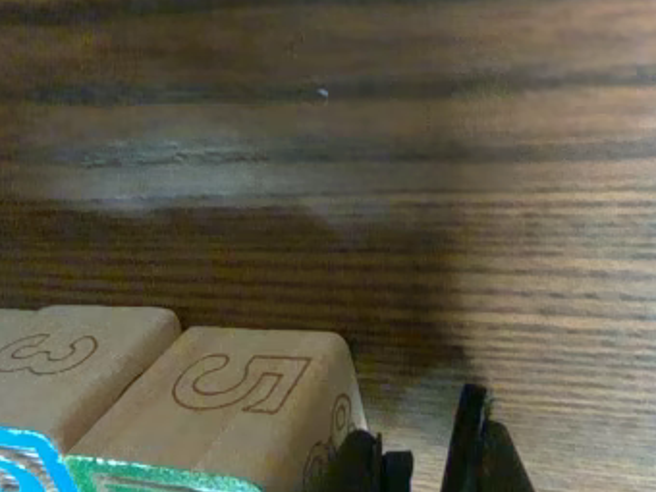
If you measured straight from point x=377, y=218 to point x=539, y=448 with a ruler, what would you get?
It comes to 4.5 cm.
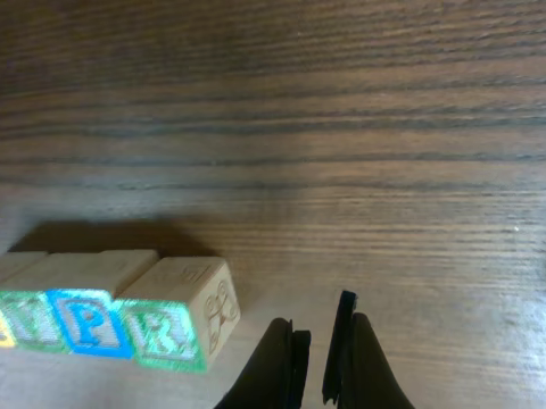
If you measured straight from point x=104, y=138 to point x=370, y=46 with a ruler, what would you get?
It comes to 10.2 cm.
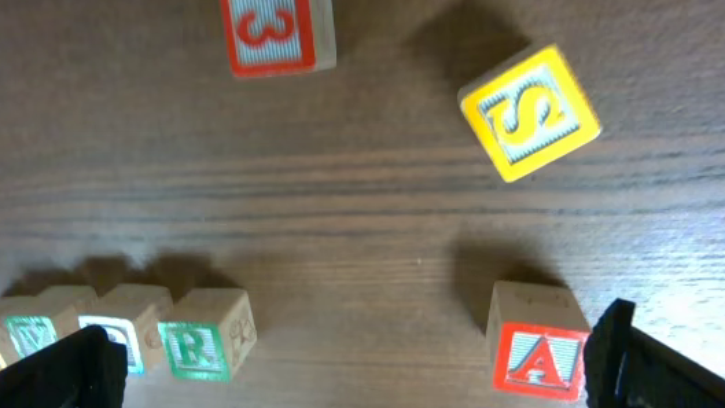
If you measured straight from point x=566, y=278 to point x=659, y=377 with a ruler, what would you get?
It comes to 11.3 cm.
